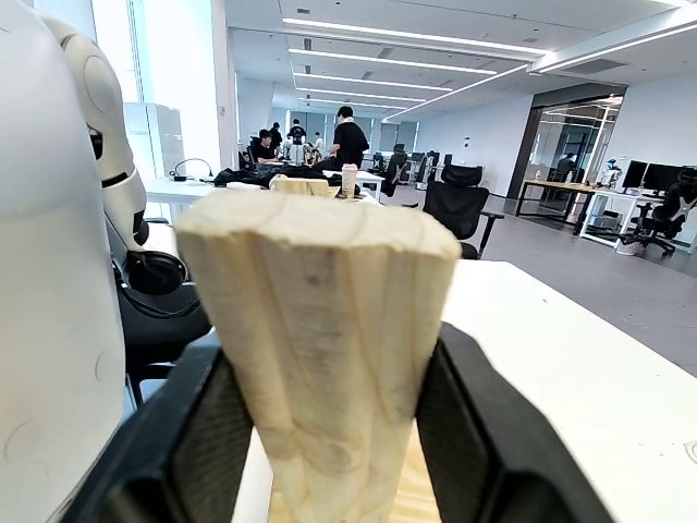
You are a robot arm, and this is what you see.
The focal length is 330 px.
The 3D distance between the point at 377,313 and the point at 396,378 comes to 1.9 cm.
For the point at 340,362 versus the point at 151,272, the deeper object is the point at 151,272.
Of the point at 263,311 and the point at 389,451, the one with the larger depth is the point at 389,451.
The camera depth at the point at 377,313 is 6.3 cm.
The point at 272,315 is at a depth of 6.4 cm.
